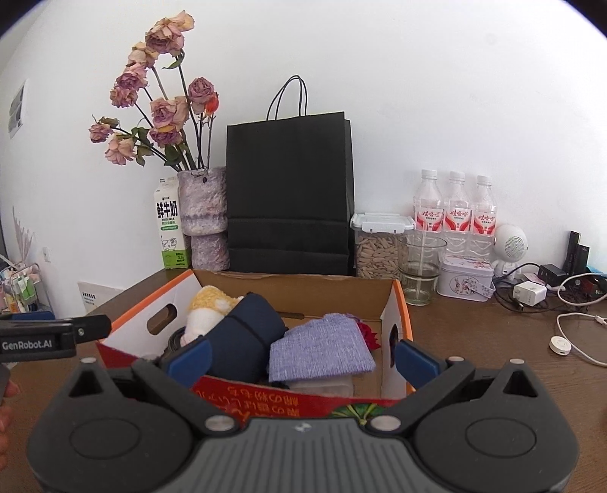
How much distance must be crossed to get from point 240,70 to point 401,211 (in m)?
0.516

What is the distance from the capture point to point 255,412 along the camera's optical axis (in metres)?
0.216

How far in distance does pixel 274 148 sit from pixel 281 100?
15.8cm

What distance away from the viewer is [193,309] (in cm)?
32.5

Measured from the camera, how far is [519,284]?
1.514 ft

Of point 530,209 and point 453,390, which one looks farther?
point 530,209

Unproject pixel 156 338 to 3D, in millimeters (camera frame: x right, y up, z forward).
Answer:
(-198, -87, 336)

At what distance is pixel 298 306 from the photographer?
43.3 cm

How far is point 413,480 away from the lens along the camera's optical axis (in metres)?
0.038

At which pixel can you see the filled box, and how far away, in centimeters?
[402,303], 31.2 centimeters

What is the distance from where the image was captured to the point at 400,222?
0.499 meters

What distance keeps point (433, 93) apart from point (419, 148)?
5.25 inches

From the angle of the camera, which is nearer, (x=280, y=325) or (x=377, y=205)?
(x=280, y=325)

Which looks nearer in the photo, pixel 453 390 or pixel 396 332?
pixel 453 390

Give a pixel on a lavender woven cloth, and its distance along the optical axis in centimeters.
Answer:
(321, 349), 27.3 centimeters

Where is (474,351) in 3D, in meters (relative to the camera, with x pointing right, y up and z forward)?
(0.231, -0.105, 0.323)

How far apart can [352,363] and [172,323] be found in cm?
26.4

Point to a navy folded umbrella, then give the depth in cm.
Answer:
[247,338], 28.2 cm

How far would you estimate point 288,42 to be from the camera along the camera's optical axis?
1.621 feet

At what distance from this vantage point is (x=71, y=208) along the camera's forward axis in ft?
2.913
